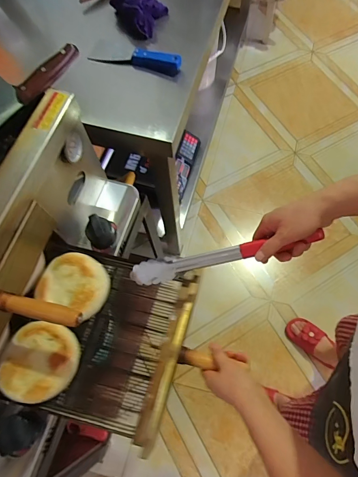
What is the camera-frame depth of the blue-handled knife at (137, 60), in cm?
74.6
